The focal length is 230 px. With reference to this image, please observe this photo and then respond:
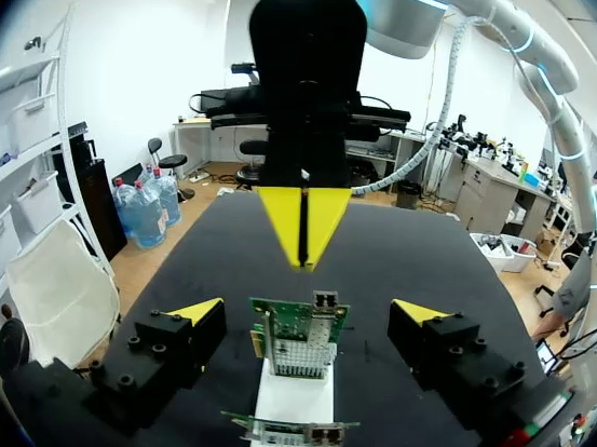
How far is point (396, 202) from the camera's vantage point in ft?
7.35

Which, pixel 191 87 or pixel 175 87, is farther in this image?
pixel 191 87

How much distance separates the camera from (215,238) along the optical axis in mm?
431

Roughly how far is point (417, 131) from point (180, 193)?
284.0 cm

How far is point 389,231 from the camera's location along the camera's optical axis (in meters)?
0.49

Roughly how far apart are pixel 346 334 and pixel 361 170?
2435 mm

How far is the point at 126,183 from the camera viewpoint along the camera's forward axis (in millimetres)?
1712

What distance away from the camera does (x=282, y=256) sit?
401 mm

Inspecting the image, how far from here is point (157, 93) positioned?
181.0 cm

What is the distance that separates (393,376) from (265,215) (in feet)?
1.35

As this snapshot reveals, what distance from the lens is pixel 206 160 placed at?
10.206 ft

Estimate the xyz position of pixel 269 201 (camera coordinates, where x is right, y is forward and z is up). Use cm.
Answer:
(-1.4, 10.5, 1.0)

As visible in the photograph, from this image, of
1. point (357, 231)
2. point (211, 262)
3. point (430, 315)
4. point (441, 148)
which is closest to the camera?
point (430, 315)

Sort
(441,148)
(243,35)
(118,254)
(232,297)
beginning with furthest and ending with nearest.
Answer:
(243,35) > (441,148) > (118,254) > (232,297)

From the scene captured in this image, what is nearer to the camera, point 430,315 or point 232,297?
point 430,315

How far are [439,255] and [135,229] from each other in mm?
1872

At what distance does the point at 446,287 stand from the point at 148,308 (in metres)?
0.50

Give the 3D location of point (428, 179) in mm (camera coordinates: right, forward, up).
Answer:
(1512, 2316, 509)

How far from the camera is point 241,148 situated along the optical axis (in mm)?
1882

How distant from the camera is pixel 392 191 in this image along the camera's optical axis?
8.312 feet

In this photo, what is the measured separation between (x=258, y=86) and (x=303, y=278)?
0.963ft

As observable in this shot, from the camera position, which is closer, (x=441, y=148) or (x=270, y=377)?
(x=270, y=377)

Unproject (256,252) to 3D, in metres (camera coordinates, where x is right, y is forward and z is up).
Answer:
(-0.077, 0.406, -0.052)
